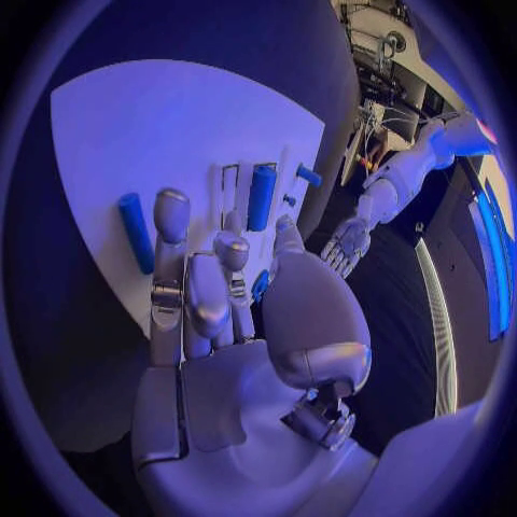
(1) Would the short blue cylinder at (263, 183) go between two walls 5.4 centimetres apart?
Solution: yes
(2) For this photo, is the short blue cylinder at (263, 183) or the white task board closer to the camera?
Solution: the white task board
